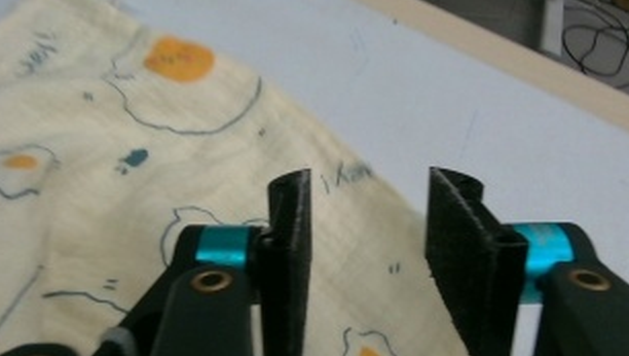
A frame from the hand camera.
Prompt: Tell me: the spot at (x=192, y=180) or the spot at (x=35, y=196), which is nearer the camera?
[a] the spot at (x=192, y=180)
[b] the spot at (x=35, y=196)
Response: [b] the spot at (x=35, y=196)

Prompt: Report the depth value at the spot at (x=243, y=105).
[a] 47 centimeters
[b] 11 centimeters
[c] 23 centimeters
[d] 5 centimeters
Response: [c] 23 centimeters

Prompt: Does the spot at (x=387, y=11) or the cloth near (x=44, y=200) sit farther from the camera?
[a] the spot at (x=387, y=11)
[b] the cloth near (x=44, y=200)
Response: [a] the spot at (x=387, y=11)

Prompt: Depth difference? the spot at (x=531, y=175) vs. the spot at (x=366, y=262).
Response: 5 centimeters

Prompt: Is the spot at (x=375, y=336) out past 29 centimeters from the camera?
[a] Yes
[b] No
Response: [b] No

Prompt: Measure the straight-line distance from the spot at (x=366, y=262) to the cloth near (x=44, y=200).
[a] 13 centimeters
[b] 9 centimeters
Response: [a] 13 centimeters

